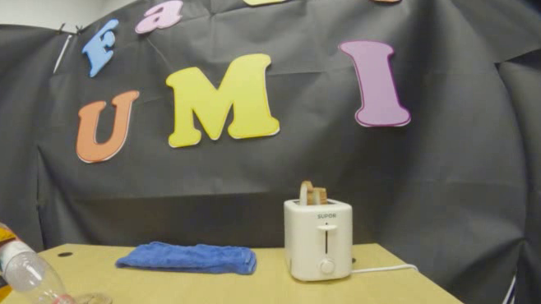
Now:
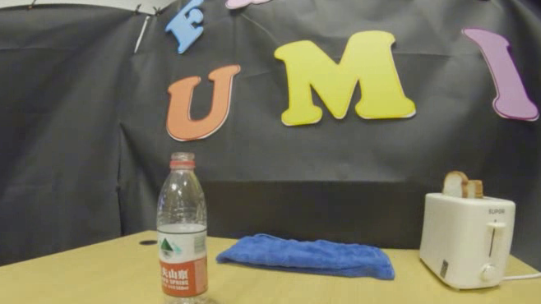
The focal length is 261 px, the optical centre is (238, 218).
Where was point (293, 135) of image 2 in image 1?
[178, 155]
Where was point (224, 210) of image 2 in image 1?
[125, 223]
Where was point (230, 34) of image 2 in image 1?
[134, 58]
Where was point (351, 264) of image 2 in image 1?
[215, 263]
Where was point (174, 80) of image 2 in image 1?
[84, 104]
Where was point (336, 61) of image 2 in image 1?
[216, 86]
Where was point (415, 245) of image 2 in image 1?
[281, 244]
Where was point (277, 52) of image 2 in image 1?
[168, 80]
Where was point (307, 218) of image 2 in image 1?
[189, 226]
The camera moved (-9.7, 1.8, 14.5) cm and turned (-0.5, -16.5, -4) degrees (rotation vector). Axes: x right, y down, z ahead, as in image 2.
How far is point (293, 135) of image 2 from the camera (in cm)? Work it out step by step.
In image 1: (178, 155)
Lens distortion: too large to triangulate
Depth ≈ 66.6 cm
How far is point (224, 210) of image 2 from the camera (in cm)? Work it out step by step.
In image 1: (125, 223)
Lens distortion: too large to triangulate
Depth ≈ 78.6 cm
